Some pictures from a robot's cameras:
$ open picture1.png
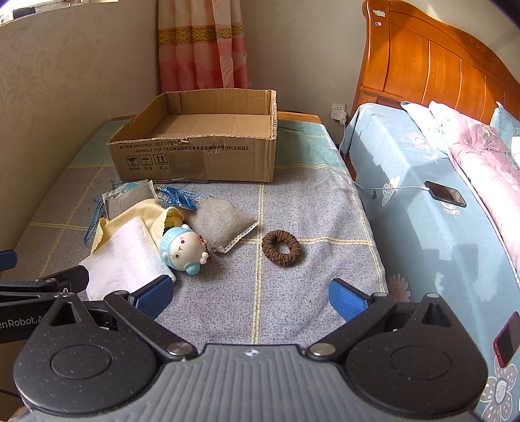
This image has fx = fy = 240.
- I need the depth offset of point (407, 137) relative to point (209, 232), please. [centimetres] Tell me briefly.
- Something like 49.3 cm.
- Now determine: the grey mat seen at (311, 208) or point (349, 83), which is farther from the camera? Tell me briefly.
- That would be point (349, 83).
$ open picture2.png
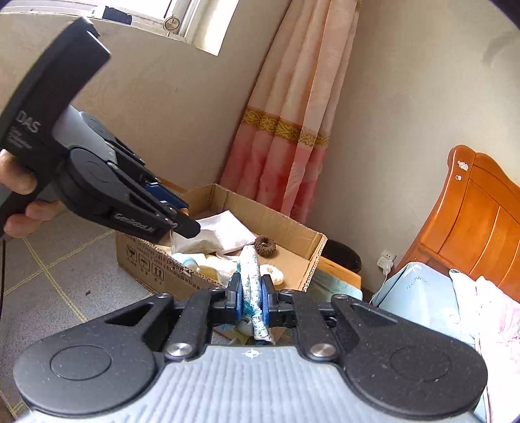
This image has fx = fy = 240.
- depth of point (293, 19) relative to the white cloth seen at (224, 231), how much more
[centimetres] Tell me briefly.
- Just about 23.1 cm.
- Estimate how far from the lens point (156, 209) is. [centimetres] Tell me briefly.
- That's 13.3 cm.
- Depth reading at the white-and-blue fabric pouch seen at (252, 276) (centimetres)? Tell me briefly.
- Its depth is about 13.3 cm.
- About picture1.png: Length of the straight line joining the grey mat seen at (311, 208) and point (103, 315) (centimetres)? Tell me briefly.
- 29.5 cm
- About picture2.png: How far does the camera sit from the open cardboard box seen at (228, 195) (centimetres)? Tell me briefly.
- Its depth is about 48.2 cm.
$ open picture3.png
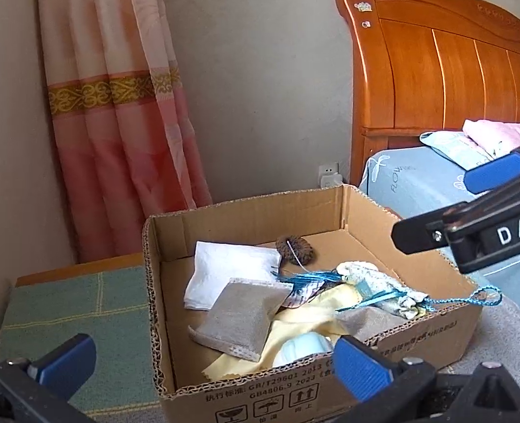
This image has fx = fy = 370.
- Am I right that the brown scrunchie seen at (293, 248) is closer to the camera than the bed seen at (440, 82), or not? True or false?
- true
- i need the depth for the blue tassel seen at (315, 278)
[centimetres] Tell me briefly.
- Close to 35.9 cm.
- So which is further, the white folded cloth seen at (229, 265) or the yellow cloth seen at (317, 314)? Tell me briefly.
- The white folded cloth, by depth.
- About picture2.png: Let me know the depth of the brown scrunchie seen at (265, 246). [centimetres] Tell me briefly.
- Estimated at 43.1 cm.
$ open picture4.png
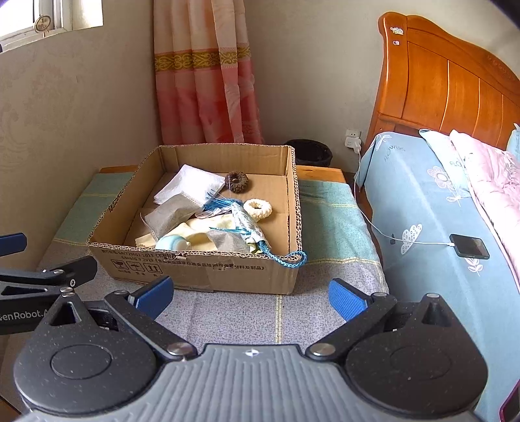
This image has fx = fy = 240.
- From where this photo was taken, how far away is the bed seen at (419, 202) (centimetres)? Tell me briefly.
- It's about 62.7 cm away.
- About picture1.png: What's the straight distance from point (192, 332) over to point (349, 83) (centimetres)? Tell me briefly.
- Somewhere around 138.7 cm.
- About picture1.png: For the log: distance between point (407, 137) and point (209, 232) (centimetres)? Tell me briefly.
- My estimate is 89.7 cm.
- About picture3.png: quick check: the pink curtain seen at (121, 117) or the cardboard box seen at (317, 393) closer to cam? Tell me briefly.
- Should be the cardboard box.
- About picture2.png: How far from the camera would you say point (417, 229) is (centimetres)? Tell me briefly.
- About 105.5 cm.
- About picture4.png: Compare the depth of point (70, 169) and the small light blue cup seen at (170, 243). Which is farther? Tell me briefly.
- The more distant is point (70, 169).
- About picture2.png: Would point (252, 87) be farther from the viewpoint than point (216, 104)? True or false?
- true
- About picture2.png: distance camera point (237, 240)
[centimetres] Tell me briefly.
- 41.9 cm or so.
